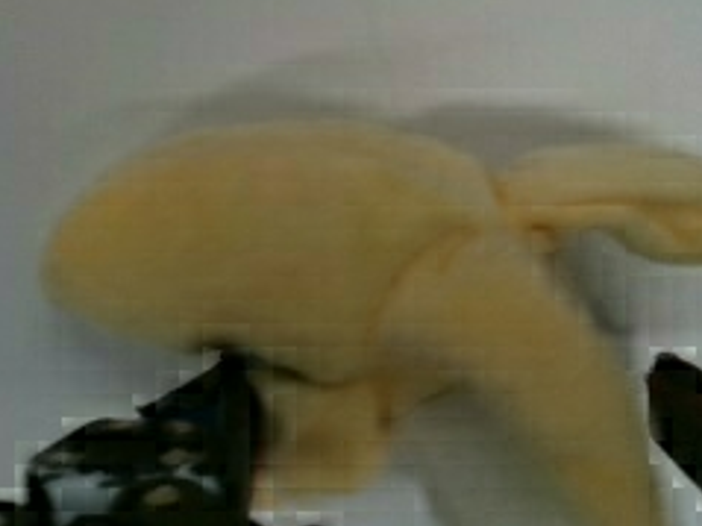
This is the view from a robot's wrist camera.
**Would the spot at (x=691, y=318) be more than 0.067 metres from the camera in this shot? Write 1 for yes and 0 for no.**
1

